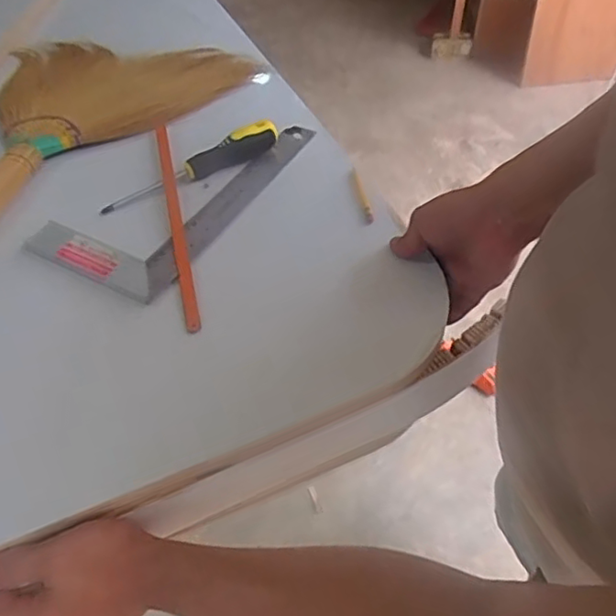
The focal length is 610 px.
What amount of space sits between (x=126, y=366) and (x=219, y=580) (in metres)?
0.196

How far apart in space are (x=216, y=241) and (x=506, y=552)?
3.353 feet

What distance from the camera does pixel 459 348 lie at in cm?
53.1

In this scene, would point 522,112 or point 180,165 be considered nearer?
point 180,165

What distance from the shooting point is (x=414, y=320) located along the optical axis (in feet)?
1.722

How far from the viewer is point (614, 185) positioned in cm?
26.5

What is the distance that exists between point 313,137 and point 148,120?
0.195 metres

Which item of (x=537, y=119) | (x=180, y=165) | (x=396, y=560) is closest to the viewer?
(x=396, y=560)

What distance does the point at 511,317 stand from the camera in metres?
0.406

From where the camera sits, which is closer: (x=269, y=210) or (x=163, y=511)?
(x=163, y=511)

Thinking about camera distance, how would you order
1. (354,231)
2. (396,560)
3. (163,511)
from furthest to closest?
(354,231)
(163,511)
(396,560)

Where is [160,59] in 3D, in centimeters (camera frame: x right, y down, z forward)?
(-18.9, -32.0, 78.1)

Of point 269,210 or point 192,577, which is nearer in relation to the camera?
point 192,577

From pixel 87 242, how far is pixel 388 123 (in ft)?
6.695

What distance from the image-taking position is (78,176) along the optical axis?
646 millimetres

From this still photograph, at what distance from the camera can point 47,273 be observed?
0.561 metres

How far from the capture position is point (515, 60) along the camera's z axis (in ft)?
8.677

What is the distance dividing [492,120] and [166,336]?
2.161 meters

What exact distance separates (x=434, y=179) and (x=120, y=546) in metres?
1.889

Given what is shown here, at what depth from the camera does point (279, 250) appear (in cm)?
59.1

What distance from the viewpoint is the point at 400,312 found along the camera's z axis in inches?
21.08

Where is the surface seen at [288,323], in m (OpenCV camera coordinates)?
(-0.018, 0.013, 0.539)

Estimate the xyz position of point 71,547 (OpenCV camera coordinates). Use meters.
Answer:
(-0.159, 0.161, 0.406)
